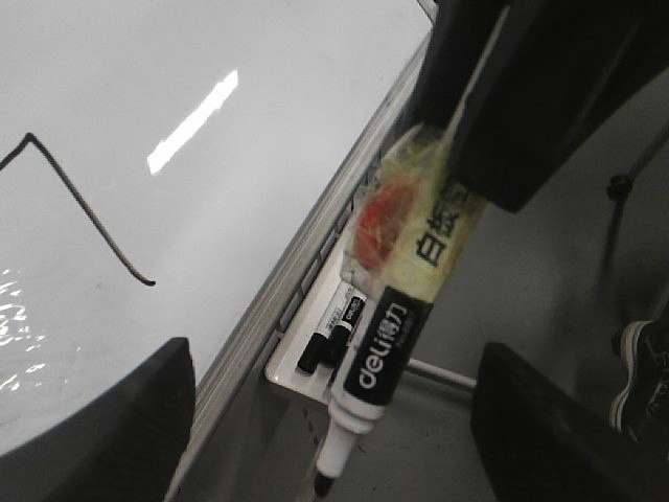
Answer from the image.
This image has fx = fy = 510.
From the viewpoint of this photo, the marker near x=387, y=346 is 0.13m away.
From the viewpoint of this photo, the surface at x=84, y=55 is 0.25m away.
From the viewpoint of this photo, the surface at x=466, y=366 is 1.21m away.
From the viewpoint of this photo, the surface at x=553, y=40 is 0.11m away.
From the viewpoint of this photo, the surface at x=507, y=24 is 0.12m away.
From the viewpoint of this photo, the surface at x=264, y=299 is 0.29m away.
